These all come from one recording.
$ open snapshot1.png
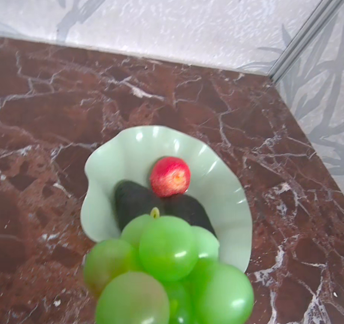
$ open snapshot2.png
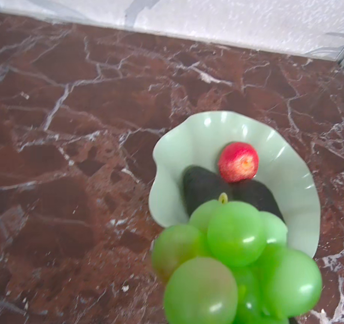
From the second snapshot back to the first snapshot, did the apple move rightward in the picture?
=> no
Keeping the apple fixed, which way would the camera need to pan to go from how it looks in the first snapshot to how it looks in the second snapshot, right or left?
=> left
